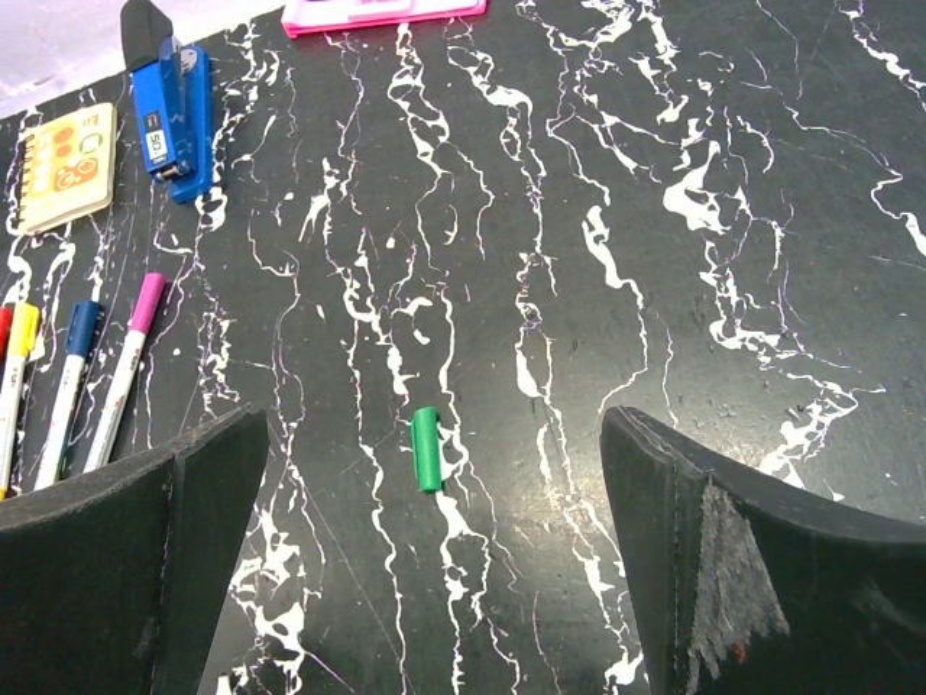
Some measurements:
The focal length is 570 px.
Would shifting the gripper to the left, as the camera sees it, shrink its sideways misalignment with the blue stapler?
Answer:
Yes
Should a rope on the blue stapler be pulled leftwards to centre it in the frame?
Answer:
No
